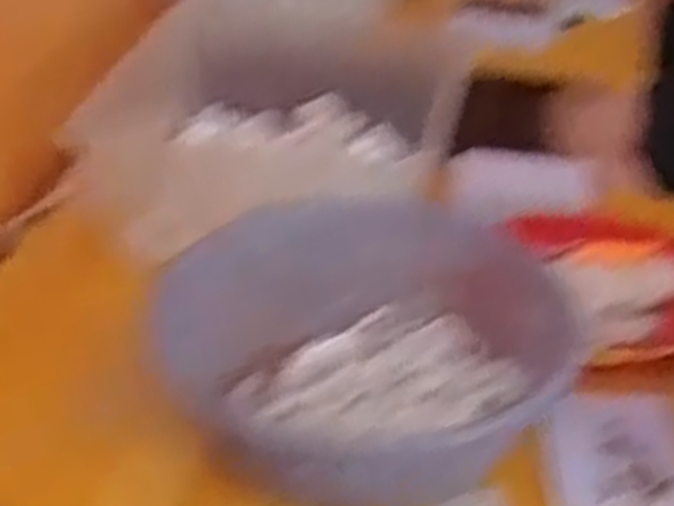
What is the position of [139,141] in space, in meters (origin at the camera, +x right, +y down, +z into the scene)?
(-0.177, -0.100, 1.154)

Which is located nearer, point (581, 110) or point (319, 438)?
point (319, 438)

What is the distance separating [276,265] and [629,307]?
31.2 centimetres

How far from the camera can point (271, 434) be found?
0.896 meters

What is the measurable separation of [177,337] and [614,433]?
1.066 ft

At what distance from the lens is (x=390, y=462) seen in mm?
854

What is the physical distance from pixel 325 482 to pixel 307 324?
155 millimetres

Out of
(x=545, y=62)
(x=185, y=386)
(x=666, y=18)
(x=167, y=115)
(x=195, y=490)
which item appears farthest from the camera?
(x=666, y=18)

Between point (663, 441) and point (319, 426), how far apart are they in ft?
0.831

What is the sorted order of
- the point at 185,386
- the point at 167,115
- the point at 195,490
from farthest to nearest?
the point at 167,115 > the point at 185,386 > the point at 195,490

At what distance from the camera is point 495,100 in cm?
165.8

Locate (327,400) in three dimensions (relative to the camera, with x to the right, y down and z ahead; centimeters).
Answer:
(-0.7, 10.6, 91.0)

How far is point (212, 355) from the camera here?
36.84 inches

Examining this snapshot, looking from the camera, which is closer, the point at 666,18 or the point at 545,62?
the point at 545,62

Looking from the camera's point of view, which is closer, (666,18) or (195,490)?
(195,490)

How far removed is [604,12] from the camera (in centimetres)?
157.4

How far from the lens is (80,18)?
1.437 meters

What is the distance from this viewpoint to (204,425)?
0.907 meters

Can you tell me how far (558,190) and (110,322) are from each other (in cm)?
60.1

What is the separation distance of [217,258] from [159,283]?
4.6 centimetres

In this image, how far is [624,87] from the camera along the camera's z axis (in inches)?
61.18

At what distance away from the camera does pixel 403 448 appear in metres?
0.857

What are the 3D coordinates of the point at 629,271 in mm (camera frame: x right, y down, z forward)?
(243, 16, 1061)
